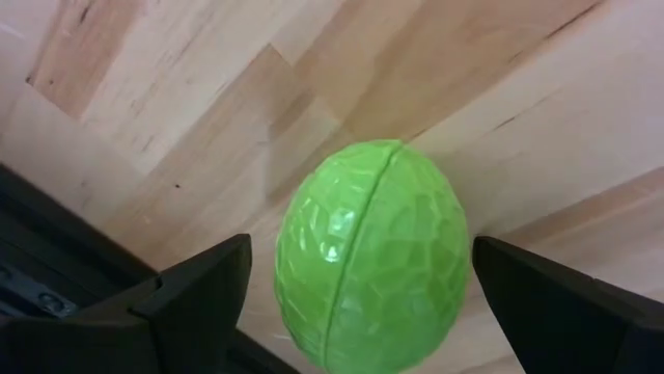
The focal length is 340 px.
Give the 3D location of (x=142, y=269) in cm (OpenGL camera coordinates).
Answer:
(-9.7, -4.0, -16.8)

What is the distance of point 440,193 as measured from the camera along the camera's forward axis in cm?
8.6

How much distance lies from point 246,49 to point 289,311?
0.078 m

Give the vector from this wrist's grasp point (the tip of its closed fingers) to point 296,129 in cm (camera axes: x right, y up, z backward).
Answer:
(-2.3, 4.0, -0.5)

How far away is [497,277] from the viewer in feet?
0.308

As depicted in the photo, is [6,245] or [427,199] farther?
[6,245]

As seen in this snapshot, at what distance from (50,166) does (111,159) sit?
32 mm

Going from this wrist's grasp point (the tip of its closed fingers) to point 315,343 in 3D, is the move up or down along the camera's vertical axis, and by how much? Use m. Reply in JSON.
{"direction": "down", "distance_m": 0.020}

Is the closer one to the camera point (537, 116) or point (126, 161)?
point (537, 116)

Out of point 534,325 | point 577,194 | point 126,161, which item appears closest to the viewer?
point 534,325

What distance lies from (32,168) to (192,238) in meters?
0.075

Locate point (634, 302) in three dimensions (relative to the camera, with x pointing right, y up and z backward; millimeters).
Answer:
(57, -21, -63)

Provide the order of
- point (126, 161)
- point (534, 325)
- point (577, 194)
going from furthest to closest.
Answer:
1. point (126, 161)
2. point (577, 194)
3. point (534, 325)

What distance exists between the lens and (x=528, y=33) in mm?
86

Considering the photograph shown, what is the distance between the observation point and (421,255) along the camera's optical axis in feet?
0.263

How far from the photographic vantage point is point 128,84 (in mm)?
118

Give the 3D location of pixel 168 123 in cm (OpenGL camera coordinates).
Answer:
(-6.2, 2.5, -12.4)

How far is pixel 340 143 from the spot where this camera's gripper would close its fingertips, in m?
0.036

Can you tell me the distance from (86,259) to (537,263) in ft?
0.613

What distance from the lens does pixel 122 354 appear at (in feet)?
0.167

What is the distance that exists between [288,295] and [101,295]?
5.09 inches

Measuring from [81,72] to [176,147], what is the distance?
0.040 metres

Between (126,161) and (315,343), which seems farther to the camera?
(126,161)

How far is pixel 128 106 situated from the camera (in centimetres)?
12.3

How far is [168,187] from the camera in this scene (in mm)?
141

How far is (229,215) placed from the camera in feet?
0.469

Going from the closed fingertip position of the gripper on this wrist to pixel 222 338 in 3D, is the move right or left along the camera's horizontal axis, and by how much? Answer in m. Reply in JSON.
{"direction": "left", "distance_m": 0.039}
